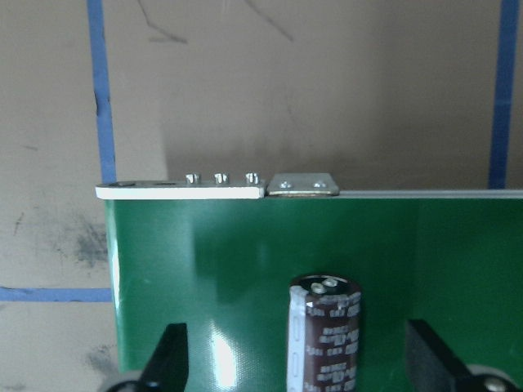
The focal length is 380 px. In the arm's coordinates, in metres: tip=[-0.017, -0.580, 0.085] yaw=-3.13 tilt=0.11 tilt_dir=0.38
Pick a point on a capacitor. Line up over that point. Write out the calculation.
Capacitor: pixel (324, 306)
Spot straight below the gripper: (293, 326)
Error right in the image ~ 0.013 m
Error up in the image ~ 0.011 m
Image right, in the arm's axes = (cos(yaw), sin(yaw)) = (cos(-3.13), sin(-3.13)) = (-1.000, -0.012)
Image up, in the arm's axes = (-sin(yaw), cos(yaw)) = (0.012, -1.000)
Move = error right * image right + error up * image up = 0.013 * (-1.000, -0.012) + 0.011 * (0.012, -1.000) = (-0.013, -0.011) m
Target = tip + move = (-0.017, -0.580) + (-0.013, -0.011) = (-0.030, -0.591) m
Length of the move = sqrt((-0.013)**2 + (-0.011)**2) = 0.017 m
Lined up before the move (within 0.02 m)? 0.017 < 0.02, so yes
